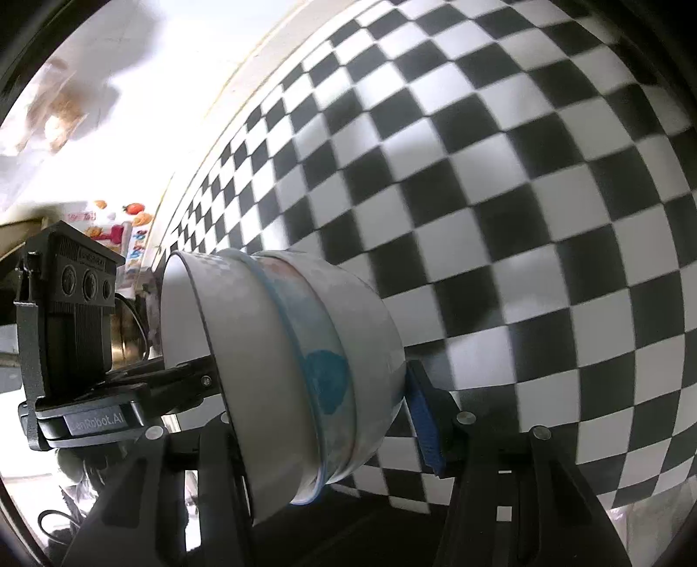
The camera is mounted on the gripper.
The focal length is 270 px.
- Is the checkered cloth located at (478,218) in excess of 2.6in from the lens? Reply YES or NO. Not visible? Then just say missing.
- YES.
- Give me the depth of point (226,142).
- Roughly 14.1in.
